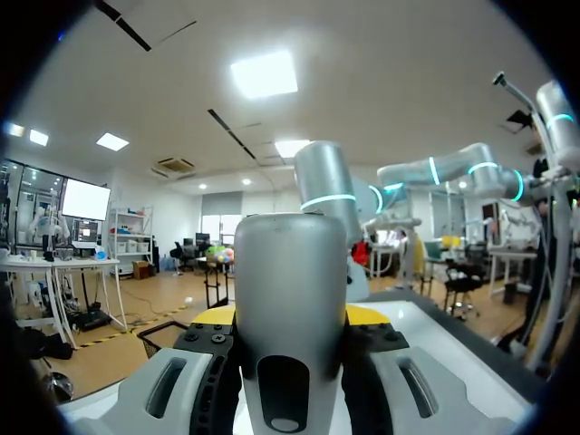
[INFO] the surface at 277,77 depth estimate: 1.51 m.
[INFO] more remote of the surface at 156,171 and the surface at 398,82: The surface at 156,171.
[INFO] camera range to the surface at 331,86: 1.72 m.
[INFO] shallower of the surface at 201,192 and the surface at 356,269: The surface at 356,269.
[INFO] camera range to the surface at 158,272: 3.89 m.
